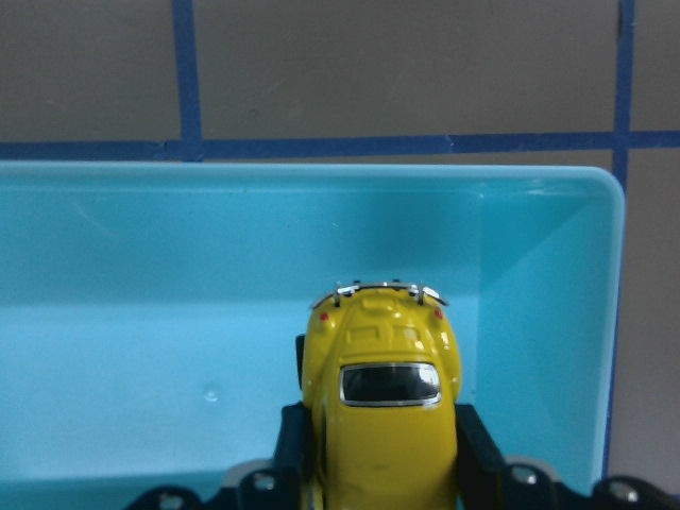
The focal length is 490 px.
Query: Which is nearer to us in this shot, pixel [306, 394] or pixel [235, 476]?
Result: pixel [235, 476]
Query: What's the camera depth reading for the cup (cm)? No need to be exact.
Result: No cup in view, so I can't say.
Query: At which pixel can you see the yellow beetle car, and how far away, in cm?
Result: [383, 414], 13 cm
Query: I'd like the distance from the camera to pixel [517, 489]. In cm, please. No need to be exact.
Result: 11 cm
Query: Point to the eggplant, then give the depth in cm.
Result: I'd need a view that shows the eggplant, and this one doesn't.
